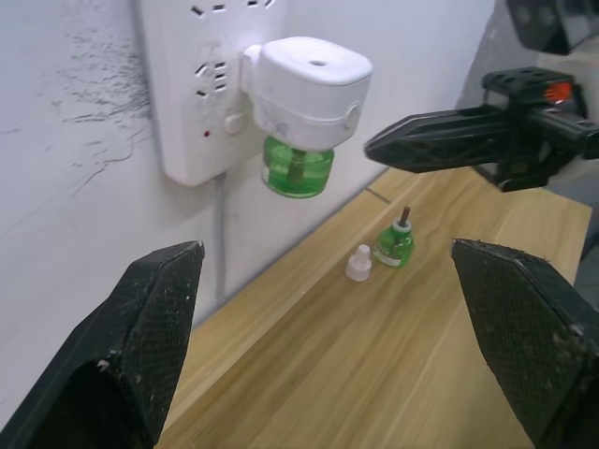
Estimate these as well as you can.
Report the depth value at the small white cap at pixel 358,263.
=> Maybe 412 millimeters.
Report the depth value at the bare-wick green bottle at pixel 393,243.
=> Maybe 431 millimeters.
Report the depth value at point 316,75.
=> Maybe 172 millimeters.
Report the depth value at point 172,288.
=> Maybe 79 millimeters.
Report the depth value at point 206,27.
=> Maybe 177 millimeters.
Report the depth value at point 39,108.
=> Maybe 161 millimeters.
